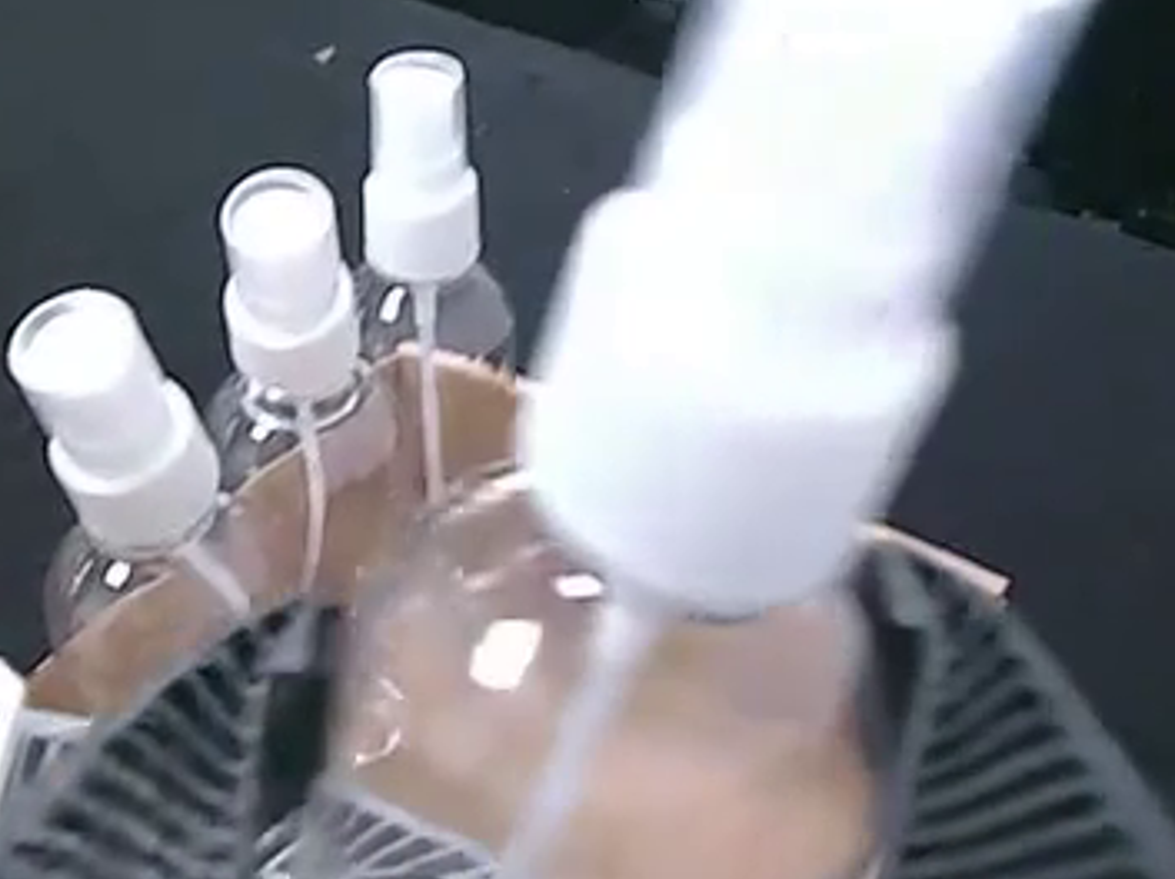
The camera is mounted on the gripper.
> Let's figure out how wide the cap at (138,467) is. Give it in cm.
2.0 cm.
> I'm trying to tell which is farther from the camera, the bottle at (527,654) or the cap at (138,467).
The cap.
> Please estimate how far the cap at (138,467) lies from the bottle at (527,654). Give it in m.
0.127 m.
